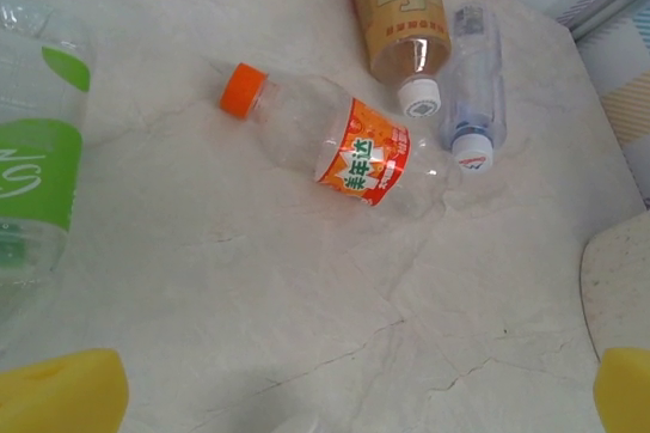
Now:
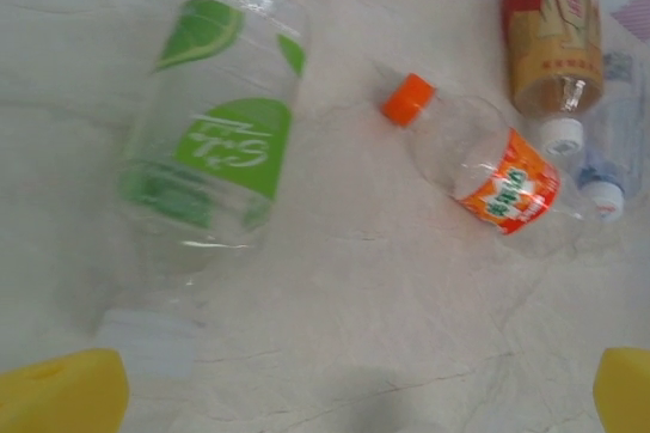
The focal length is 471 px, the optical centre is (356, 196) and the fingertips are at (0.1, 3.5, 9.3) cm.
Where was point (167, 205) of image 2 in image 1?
out of view
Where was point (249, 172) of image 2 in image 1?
[19, 201]
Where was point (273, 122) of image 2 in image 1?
[45, 143]
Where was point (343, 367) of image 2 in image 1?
[213, 376]
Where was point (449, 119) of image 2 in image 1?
[288, 102]
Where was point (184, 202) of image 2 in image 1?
out of view
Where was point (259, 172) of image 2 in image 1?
[34, 199]
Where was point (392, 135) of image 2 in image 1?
[237, 130]
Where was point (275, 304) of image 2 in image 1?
[121, 330]
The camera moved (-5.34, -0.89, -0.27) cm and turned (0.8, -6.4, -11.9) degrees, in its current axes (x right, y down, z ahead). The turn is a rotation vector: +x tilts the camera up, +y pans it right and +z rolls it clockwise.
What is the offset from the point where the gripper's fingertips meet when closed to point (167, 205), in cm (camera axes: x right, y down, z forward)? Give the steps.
In image 1: out of view, so can't triangulate
Depth by eye ≈ 15.2 cm
Right of the camera = (x - centre x) · depth / focal length = (167 - 356) · 15.2 / 471 = -6.1 cm
Down from the camera = (y - centre y) · depth / focal length = (205 - 196) · 15.2 / 471 = 0.3 cm
From the fingertips = (right, down, depth) - fingertips = (-6.1, 0.3, 15.2) - (0.1, 3.5, 9.3) = (-6.2, -3.2, 5.9) cm
Between the fingers? no
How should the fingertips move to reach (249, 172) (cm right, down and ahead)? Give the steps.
In image 1: (19, 201)
Lens distortion: small
Without the rotation = (19, 201) rotated by (-0.8, 6.4, 11.9) degrees = (98, 147)
Disparity in x = 98 - 249 = -151 px
Pixels from centre = 98 - 356 = -258 px
Depth = (focal length · move right - pixels from centre · move ahead) / disparity = (471 · (-5.34) - (-258) · (-0.27)) / (-151) = (-2515.14 - 69.66) / (-151) = -2584.8 / (-151) = 17.1 cm
Right of the camera = (x - centre x) · depth / focal length = (249 - 356) · 17.1 / 471 = -3.9 cm
Down from the camera = (y - centre y) · depth / focal length = (172 - 196) · 17.1 / 471 = -0.9 cm
From the fingertips = (right, down, depth) - fingertips = (-3.9, -0.9, 17.1) - (0.1, 3.5, 9.3) = (-4.0, -4.4, 7.8) cm
Between the fingers? no
